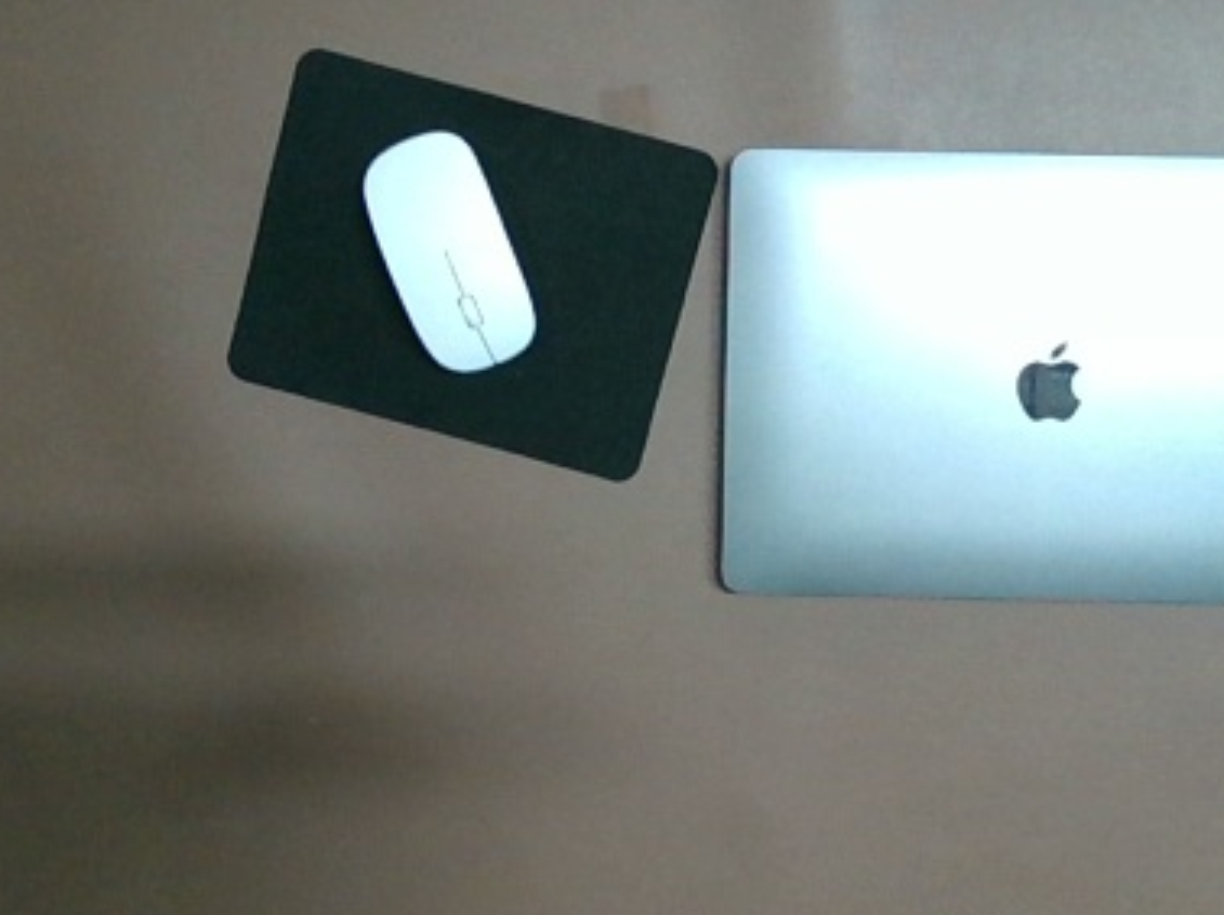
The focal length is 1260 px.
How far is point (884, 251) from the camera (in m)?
0.589
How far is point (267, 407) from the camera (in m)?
0.615
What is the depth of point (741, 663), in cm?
62.3
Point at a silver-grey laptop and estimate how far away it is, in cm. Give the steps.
Location: (1060, 378)
Edge pixels: (1045, 599), (1054, 158)
Span in pixels = sqrt((1054 - 1045)^2 + (599 - 158)^2) = 441 px
Physical span: about 20.9 cm
Depth = focal length * physical span / span in pixels = 1260 * 20.9 / 441 = 59.7 cm
